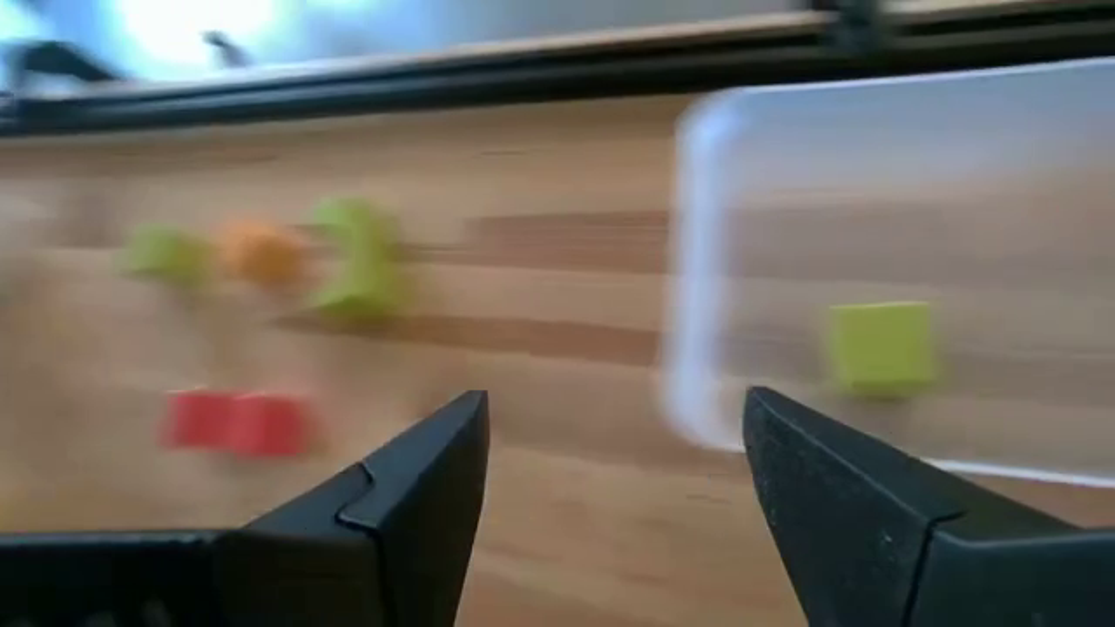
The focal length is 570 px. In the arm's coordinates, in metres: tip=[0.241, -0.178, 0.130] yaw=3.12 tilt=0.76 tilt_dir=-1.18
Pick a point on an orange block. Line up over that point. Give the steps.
Orange block: at (262, 246)
Going straight down, the gripper lands at: (713, 461)
Error right in the picture ≈ -0.233 m
Error up in the picture ≈ 0.120 m
Picture right, in the arm's axes = (cos(yaw), sin(yaw)) = (cos(3.12), sin(3.12)) = (-1.000, 0.022)
Picture up, in the arm's axes = (-sin(yaw), cos(yaw)) = (-0.022, -1.000)
Move = error right * picture right + error up * picture up = -0.233 * (-1.000, 0.022) + 0.120 * (-0.022, -1.000) = (0.230, -0.125) m
Target = tip + move = (0.241, -0.178) + (0.230, -0.125) = (0.471, -0.303) m
Distance to move = sqrt(0.230^2 + (-0.125)^2) = 0.262 m
Lined up already (within 0.02 m)? 0.262 >= 0.02, so no
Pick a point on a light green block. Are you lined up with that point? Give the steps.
Light green block: at (880, 333)
Going straight down, the gripper lands at: (713, 461)
Error right in the picture ≈ 0.066 m
Error up in the picture ≈ 0.041 m
Picture right, in the arm's axes = (cos(yaw), sin(yaw)) = (cos(3.12), sin(3.12)) = (-1.000, 0.022)
Picture up, in the arm's axes = (-sin(yaw), cos(yaw)) = (-0.022, -1.000)
Move = error right * picture right + error up * picture up = 0.066 * (-1.000, 0.022) + 0.041 * (-0.022, -1.000) = (-0.067, -0.040) m
Target = tip + move = (0.241, -0.178) + (-0.067, -0.040) = (0.174, -0.218) m
Distance to move = sqrt((-0.067)^2 + (-0.040)^2) = 0.078 m
Lined up (within 0.02 m)? 0.078 >= 0.02, so no
